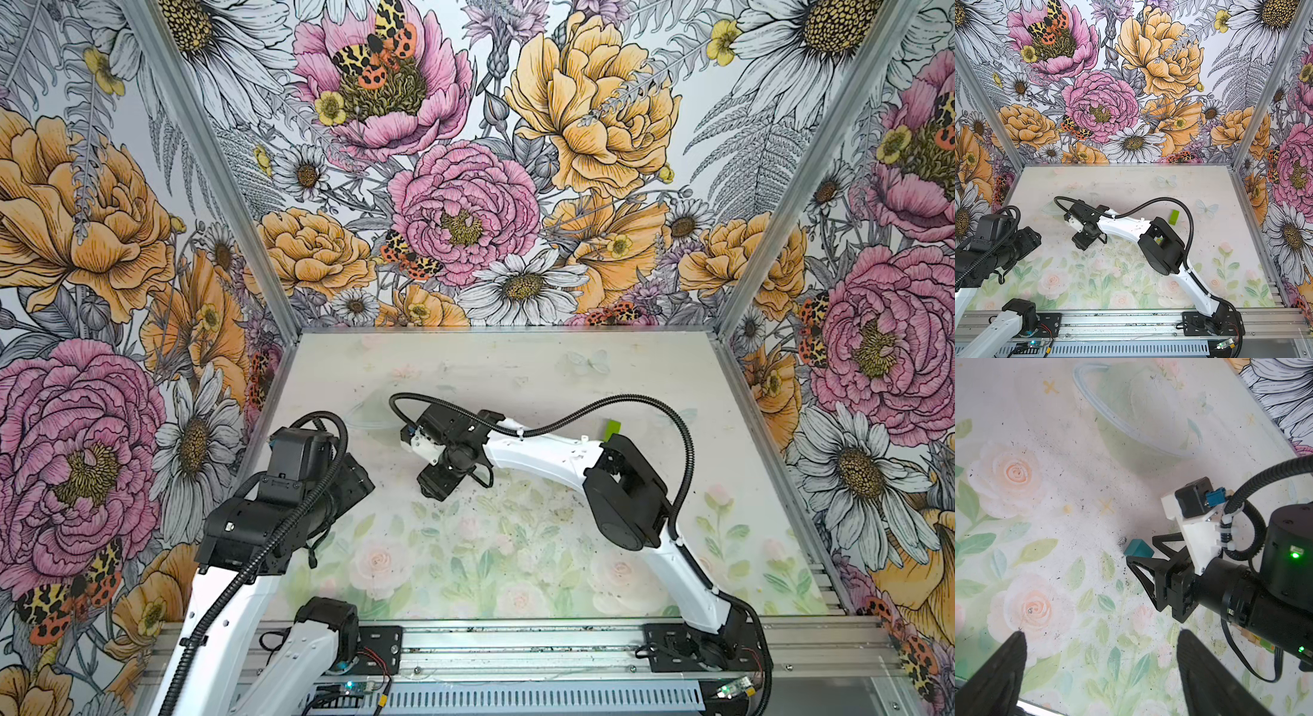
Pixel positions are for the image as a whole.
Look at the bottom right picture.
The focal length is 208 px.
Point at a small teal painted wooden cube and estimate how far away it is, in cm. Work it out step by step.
Position in the image: (1137, 550)
Opposite edges: (1127, 547), (1151, 548)
Apparent size = sqrt((1151 - 1127)^2 + (548 - 547)^2) = 24 px
Real size: about 3.9 cm
Depth = focal length * real size / apparent size = 208 * 3.9 / 24 = 33.8 cm
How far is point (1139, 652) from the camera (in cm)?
34.5
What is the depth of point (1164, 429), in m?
0.389
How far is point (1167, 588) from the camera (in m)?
0.241
